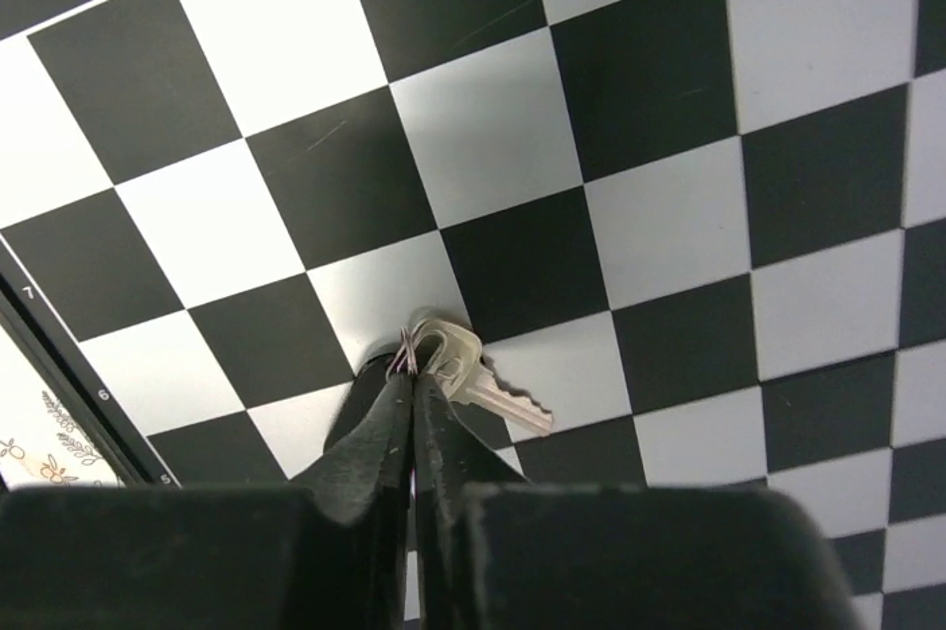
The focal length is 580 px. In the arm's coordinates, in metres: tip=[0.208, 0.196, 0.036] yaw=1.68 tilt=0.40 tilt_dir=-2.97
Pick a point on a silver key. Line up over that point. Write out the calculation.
Silver key: at (487, 380)
Going straight down, the gripper lands at: (414, 362)
Error right in the image ≈ 0.020 m
Error up in the image ≈ -0.005 m
Image right, in the arm's axes = (cos(yaw), sin(yaw)) = (cos(1.68), sin(1.68)) = (-0.109, 0.994)
Image up, in the arm's axes = (-sin(yaw), cos(yaw)) = (-0.994, -0.109)
Move = error right × image right + error up × image up = 0.020 × (-0.109, 0.994) + (-0.005) × (-0.994, -0.109) = (0.003, 0.020) m
Target = tip + move = (0.208, 0.196) + (0.003, 0.020) = (0.211, 0.216) m
Length of the move = √(0.003² + 0.020²) = 0.02022 m
Lined up to begin with (within 0.02 m)? 0.02022 ≥ 0.02, so no
